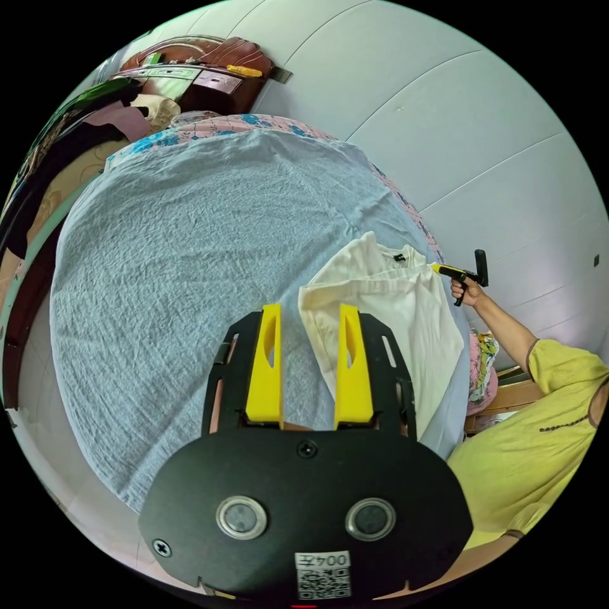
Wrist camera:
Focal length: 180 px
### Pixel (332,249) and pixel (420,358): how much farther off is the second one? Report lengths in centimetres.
7.6 cm.

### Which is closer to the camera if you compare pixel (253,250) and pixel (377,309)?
Pixel (253,250).

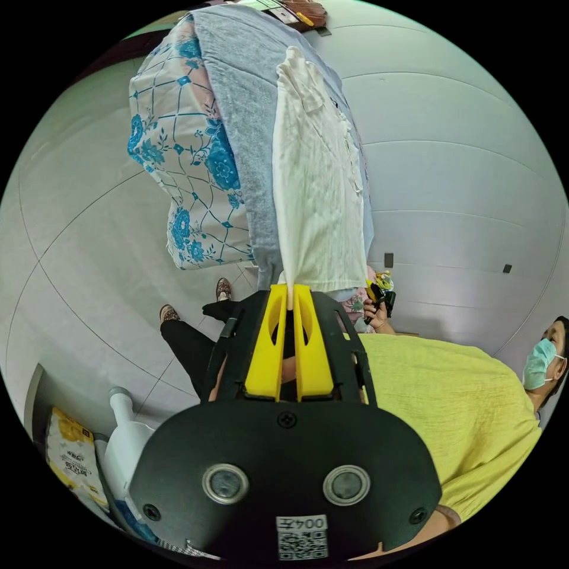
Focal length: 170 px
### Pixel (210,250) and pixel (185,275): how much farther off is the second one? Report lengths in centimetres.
72.5 cm.

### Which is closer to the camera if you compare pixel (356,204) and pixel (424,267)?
Pixel (356,204).

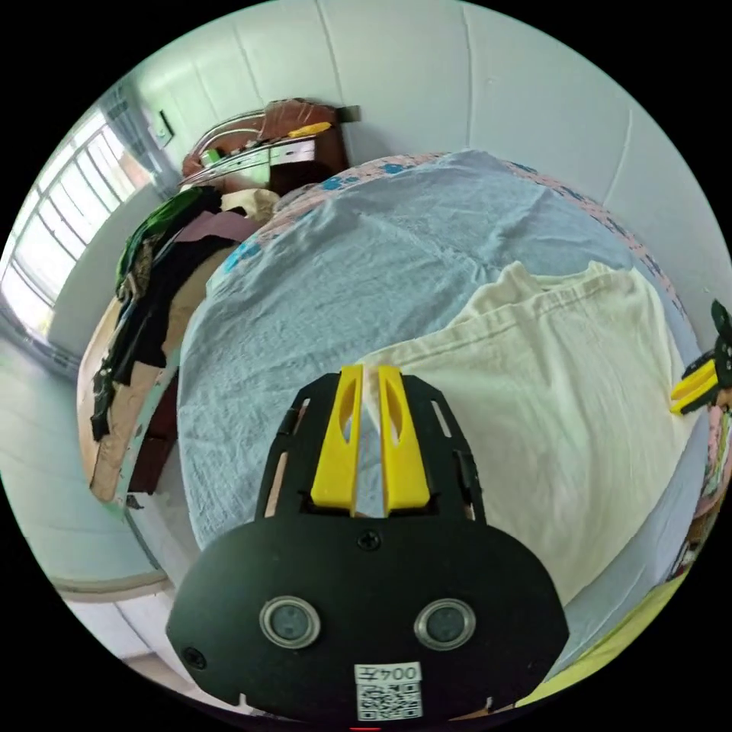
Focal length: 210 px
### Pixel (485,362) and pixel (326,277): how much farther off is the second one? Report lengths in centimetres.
9.6 cm.

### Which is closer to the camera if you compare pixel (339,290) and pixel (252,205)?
Pixel (339,290).

